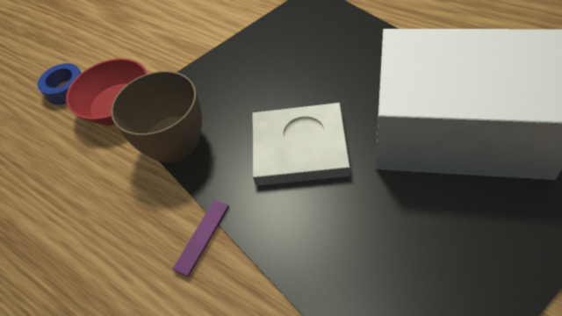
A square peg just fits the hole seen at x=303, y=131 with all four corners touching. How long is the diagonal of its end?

40 millimeters

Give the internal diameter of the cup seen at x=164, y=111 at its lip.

78 millimeters

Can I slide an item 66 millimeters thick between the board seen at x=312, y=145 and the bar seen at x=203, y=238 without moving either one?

No

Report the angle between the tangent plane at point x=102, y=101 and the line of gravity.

90°

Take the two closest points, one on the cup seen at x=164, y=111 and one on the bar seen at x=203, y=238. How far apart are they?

58 millimeters

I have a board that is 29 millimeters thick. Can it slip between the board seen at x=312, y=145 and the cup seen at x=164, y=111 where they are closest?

Yes

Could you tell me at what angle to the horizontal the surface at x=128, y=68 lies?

64°

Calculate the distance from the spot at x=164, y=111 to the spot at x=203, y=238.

154 millimeters

